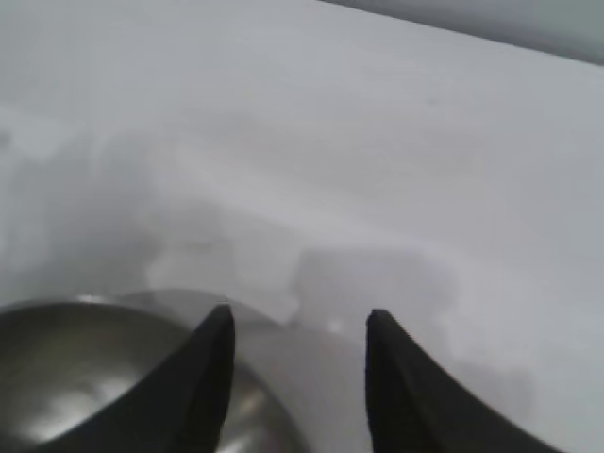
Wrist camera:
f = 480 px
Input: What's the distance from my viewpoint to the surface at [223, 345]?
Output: ~0.100 meters
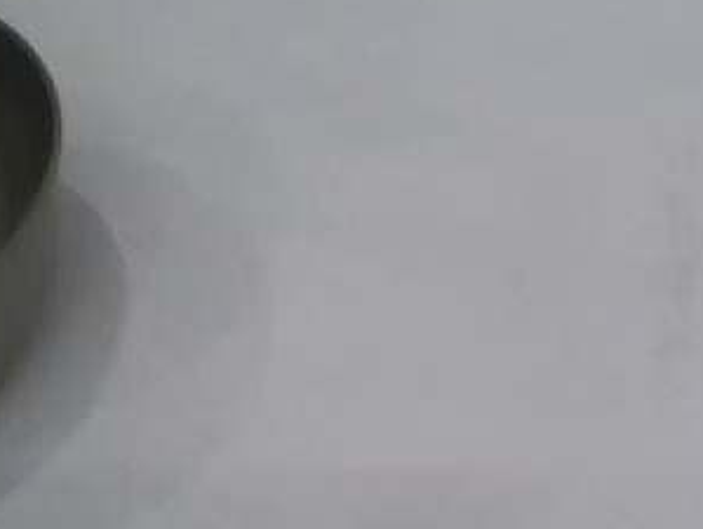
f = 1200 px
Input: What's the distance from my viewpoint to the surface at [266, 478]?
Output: ~0.259 meters
